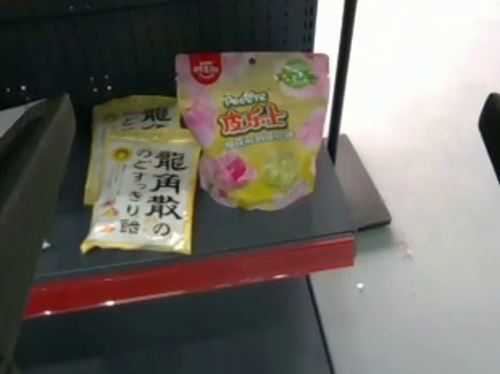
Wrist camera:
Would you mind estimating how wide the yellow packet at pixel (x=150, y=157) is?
0.119 m.
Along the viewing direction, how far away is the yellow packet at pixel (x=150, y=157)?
0.732 m.
